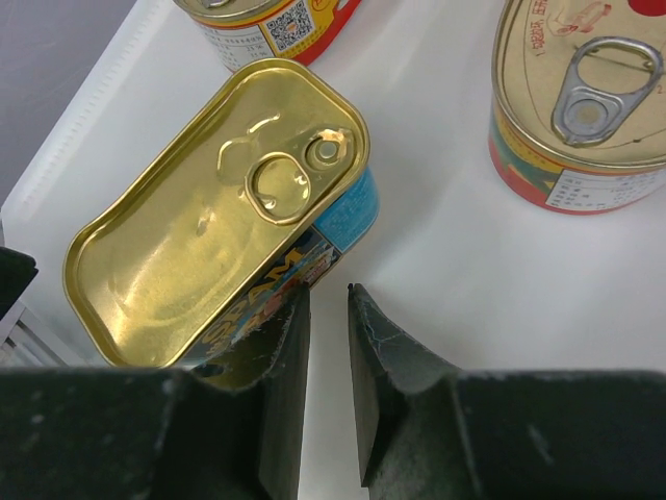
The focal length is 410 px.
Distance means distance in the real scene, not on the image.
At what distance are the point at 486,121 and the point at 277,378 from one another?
0.424 ft

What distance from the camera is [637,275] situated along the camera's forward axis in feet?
0.42

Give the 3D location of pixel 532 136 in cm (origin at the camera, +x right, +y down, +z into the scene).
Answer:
(5.4, -3.1, 10.8)

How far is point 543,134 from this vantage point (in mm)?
109

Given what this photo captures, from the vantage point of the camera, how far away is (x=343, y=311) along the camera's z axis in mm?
152

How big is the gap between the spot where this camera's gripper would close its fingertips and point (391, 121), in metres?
0.07

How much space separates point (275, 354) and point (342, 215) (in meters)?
0.05

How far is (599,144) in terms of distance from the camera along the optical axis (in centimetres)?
10.4

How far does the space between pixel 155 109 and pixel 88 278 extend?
0.11 meters

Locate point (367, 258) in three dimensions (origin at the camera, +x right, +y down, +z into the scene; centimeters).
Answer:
(1.3, 0.3, 15.4)

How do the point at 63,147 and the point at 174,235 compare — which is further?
the point at 63,147

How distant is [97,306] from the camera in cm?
12.1

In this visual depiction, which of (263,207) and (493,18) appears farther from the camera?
(493,18)

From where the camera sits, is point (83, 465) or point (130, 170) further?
point (130, 170)

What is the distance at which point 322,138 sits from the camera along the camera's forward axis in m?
0.11

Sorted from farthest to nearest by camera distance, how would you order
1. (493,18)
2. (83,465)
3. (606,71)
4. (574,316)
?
(493,18) → (574,316) → (606,71) → (83,465)

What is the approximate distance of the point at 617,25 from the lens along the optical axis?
11.0 cm

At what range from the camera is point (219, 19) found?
0.15 meters

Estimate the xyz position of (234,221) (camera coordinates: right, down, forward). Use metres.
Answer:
(-0.028, -0.008, 0.115)

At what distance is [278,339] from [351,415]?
66mm

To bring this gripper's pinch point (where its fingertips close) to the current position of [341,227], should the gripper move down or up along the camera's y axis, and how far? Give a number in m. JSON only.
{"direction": "up", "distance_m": 0.024}

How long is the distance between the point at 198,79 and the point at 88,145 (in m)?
0.06

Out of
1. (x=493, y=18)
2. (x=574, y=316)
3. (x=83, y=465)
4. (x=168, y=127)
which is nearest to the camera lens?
(x=83, y=465)

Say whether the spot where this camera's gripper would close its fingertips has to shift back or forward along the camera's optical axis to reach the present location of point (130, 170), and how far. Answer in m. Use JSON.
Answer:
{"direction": "forward", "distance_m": 0.043}

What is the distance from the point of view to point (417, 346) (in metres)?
0.09

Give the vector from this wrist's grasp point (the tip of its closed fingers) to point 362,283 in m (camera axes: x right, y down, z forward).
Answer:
(0.013, -0.005, 0.003)

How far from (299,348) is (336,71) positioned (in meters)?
0.13
